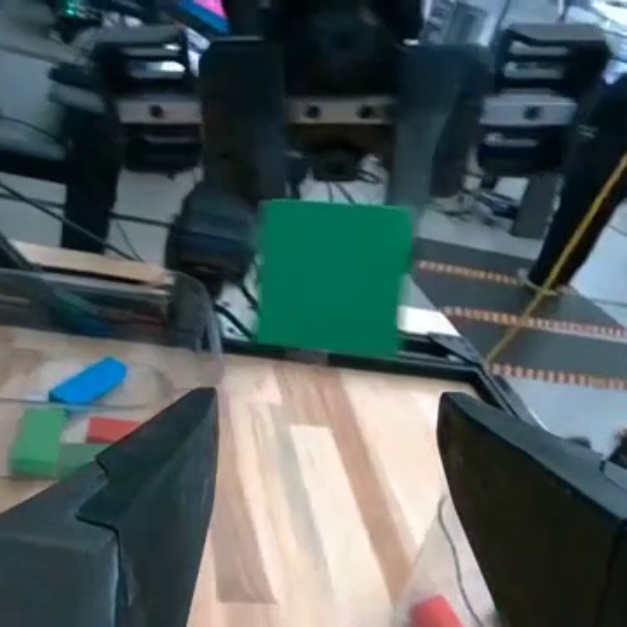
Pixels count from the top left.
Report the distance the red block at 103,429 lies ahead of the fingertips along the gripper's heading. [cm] About 30.4cm along the axis.
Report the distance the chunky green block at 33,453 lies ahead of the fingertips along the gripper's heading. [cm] About 25.8cm along the axis.
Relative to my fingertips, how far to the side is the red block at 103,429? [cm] Should be 16.0cm left.
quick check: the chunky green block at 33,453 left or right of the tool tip For the chunky green block at 33,453, it's left.
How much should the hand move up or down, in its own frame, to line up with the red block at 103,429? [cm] It's 19.5cm down in the gripper's frame.
